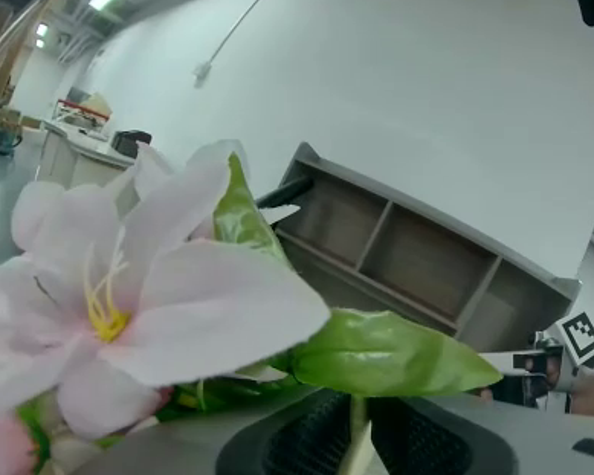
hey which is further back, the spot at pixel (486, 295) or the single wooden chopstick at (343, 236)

not in frame

